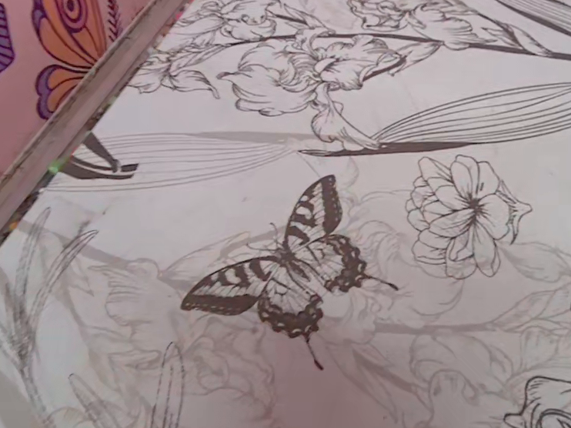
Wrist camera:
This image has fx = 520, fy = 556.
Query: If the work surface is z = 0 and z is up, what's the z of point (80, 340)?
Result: Approximately 0.0 in.
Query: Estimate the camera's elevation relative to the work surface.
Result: Approximately 8.2 in.
